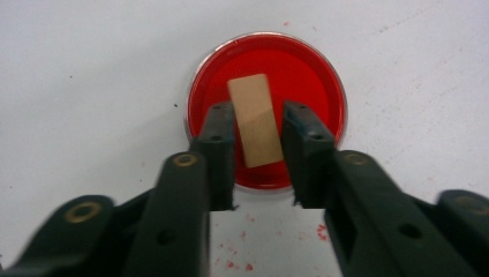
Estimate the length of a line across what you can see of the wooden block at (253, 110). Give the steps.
Physical size ≈ 3.6 cm
Edges: (246, 77), (265, 164)
Size in pixels = √((265 − 246)² + (164 − 77)²) = 89 px
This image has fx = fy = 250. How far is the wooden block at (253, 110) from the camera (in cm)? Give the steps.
Distance from the camera = focal length × physical size / size in pixels = 250 × 3.6 / 89 = 10.1 cm
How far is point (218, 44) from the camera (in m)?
0.136
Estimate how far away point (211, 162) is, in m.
0.080
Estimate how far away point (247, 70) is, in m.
0.122
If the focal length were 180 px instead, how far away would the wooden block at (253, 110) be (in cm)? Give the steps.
Distance from the camera = focal length × physical size / size in pixels = 180 × 3.6 / 89 = 7.3 cm
